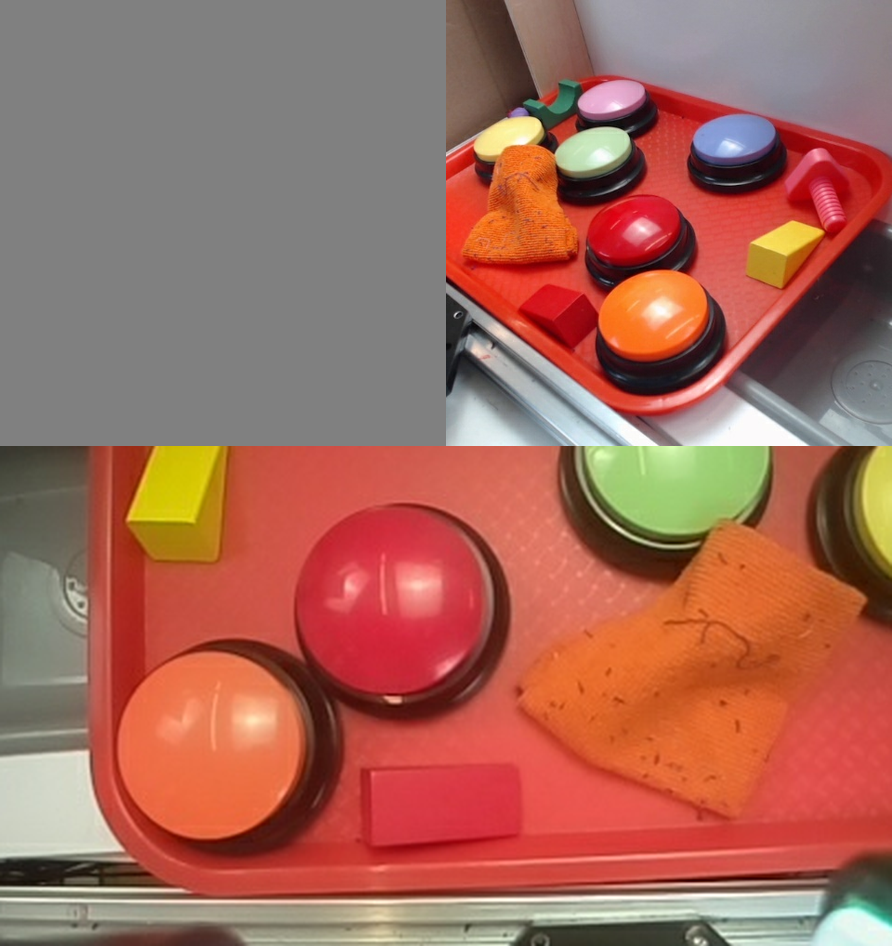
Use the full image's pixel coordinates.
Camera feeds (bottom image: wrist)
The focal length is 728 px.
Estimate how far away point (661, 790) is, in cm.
29.7
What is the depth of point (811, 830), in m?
0.291
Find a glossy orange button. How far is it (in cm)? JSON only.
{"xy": [214, 745], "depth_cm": 26.9}
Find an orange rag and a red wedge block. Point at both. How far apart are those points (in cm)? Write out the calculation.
Orange rag: pixel (697, 668), depth ≈ 26.8 cm
Red wedge block: pixel (444, 804), depth ≈ 28.9 cm
Difference in the image plane ≈ 11.0 cm
Depth difference = 28.9 - 26.8 = 2.1 cm
Distance = √(difference in the image plane² + depth difference²) = √(11.0² + 2.1²) = 11.2 cm
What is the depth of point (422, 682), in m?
0.280
